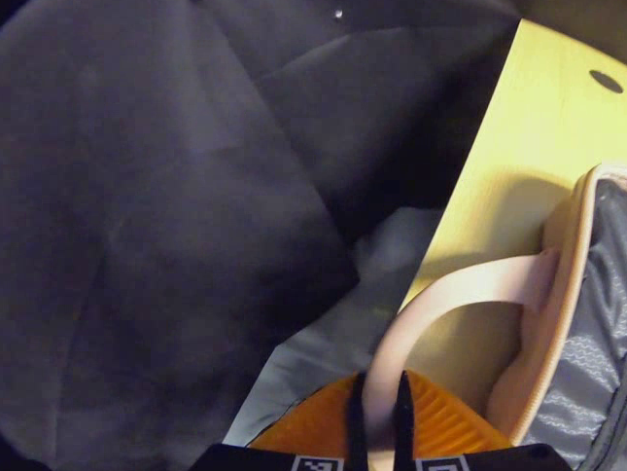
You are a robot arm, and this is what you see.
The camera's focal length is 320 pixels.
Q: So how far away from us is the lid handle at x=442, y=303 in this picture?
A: ~0.124m.
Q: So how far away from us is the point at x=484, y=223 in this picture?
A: ~0.162m.
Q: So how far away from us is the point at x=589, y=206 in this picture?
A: ~0.104m.
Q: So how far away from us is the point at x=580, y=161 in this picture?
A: ~0.165m.
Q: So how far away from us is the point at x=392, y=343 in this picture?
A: ~0.122m.
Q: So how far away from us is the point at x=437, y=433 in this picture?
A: ~0.079m.
